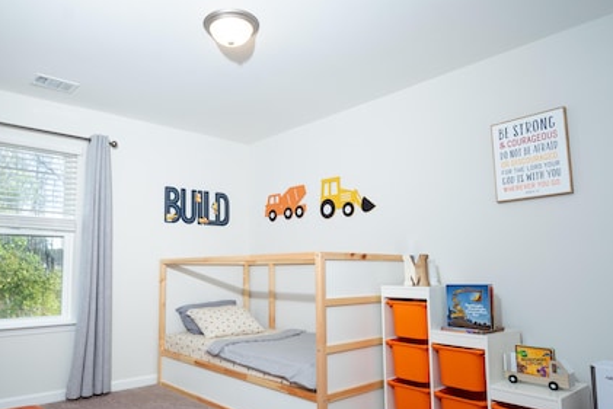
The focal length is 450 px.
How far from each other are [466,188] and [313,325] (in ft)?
5.87

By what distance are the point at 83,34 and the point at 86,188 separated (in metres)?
1.43

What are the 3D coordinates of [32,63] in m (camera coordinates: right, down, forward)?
(-1.81, -0.93, 2.86)

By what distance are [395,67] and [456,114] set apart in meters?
0.52

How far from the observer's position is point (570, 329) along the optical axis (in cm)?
260

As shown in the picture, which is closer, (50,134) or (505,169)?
(505,169)

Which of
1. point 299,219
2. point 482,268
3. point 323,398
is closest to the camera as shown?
point 323,398

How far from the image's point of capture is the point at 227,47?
110 inches

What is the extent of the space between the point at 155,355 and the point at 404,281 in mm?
2278

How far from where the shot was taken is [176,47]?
108 inches

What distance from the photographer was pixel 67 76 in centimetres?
308

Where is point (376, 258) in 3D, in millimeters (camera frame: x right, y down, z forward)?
(455, 363, 3015)

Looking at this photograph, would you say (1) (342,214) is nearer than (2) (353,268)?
No

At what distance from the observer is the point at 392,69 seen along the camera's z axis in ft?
10.4

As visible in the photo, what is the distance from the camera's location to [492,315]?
2.73 m

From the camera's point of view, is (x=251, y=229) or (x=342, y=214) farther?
(x=251, y=229)

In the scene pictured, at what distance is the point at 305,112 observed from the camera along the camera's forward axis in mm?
3992

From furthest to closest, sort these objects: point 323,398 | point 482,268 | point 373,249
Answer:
point 373,249
point 482,268
point 323,398

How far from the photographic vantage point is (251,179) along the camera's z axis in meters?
4.85

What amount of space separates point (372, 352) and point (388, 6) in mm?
2034

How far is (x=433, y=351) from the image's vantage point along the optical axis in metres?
2.70

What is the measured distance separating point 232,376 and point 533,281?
201cm

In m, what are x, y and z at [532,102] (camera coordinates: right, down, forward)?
(1.34, -0.60, 2.86)
